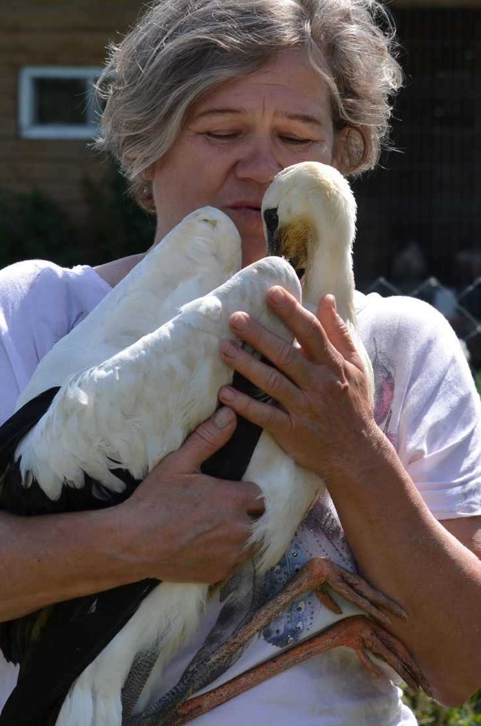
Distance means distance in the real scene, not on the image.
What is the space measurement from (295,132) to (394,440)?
64cm

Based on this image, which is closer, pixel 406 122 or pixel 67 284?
pixel 67 284

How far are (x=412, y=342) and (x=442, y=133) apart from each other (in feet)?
37.2

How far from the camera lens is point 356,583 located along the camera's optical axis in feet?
6.82

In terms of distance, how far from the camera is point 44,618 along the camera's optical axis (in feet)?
6.87

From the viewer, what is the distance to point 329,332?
6.91 feet

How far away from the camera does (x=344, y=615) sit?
2079mm

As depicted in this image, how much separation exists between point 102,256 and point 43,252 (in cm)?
58

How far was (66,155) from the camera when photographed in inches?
471

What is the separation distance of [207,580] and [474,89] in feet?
41.1

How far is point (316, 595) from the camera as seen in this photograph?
2.15 metres

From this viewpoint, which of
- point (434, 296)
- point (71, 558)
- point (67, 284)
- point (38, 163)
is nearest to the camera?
point (71, 558)

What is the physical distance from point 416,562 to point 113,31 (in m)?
10.6

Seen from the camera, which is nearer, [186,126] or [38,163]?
[186,126]

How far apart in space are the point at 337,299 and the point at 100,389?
56cm

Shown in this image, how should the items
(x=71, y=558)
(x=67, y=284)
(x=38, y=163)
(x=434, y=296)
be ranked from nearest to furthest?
(x=71, y=558) < (x=67, y=284) < (x=434, y=296) < (x=38, y=163)

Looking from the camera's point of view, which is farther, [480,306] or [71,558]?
[480,306]

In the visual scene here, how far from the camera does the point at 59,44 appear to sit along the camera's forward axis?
11840 millimetres

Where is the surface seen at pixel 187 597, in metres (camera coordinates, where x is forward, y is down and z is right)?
(2.11, 0.42, -0.09)

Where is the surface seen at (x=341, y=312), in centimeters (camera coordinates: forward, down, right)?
(237, -10, 20)

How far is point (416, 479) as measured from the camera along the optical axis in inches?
84.8

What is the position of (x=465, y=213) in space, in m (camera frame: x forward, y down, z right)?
(13.55, -1.72, 2.59)

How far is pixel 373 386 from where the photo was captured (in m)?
2.24
